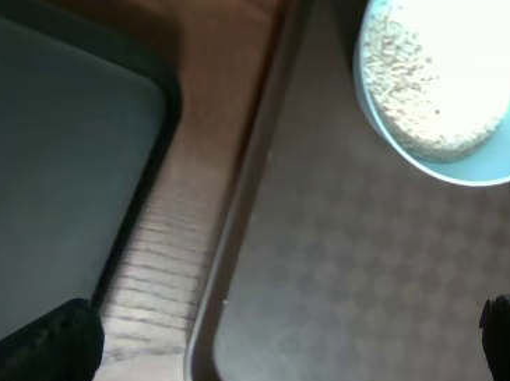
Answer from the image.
Question: In 3D, how far are the fingertips from the black tray at (10, 108)? I need it in millimeters. Answer in a sentence.
Answer: Distance from the claw tips to the black tray at (10, 108) is estimated at 192mm.

Question: how far forward along the gripper's axis is the brown tray at (370, 251) relative to the finger tips
I need it in millimeters. Answer in a sentence.
Answer: The remaining forward travel before the fingers are even with the brown tray at (370, 251) is 136mm.

Question: If the gripper were to line up with the brown tray at (370, 251), would it shift left or right? Answer in a sentence.
Answer: To bring the tool in line with the brown tray at (370, 251), nudge it right.

